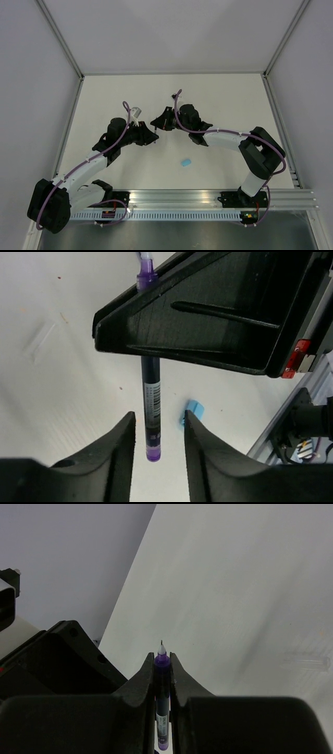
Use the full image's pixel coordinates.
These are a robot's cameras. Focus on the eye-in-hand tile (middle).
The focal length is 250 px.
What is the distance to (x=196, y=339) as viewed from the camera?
11.7 centimetres

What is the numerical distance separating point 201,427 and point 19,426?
18.3cm

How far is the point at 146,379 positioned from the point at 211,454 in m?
0.05

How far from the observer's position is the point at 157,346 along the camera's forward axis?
11.3cm

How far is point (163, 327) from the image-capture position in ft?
0.36

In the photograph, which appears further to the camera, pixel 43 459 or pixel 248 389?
pixel 248 389

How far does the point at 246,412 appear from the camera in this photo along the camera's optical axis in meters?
0.43

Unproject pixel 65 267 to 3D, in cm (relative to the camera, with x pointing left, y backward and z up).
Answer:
(11.2, -27.3, 12.2)

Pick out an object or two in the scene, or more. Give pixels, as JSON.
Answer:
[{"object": "pen cap", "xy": [193, 410]}]

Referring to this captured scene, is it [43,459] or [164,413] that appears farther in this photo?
[164,413]

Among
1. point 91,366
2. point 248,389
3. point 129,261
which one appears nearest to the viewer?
point 91,366

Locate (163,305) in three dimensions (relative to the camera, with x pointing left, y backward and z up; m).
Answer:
(0.001, -0.105, 0.030)

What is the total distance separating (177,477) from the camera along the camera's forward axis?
0.32m

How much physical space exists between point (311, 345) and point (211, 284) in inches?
2.11

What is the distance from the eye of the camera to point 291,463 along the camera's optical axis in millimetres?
470

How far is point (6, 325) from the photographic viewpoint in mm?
226

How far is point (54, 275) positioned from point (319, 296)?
255mm

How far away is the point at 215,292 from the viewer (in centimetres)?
11.0
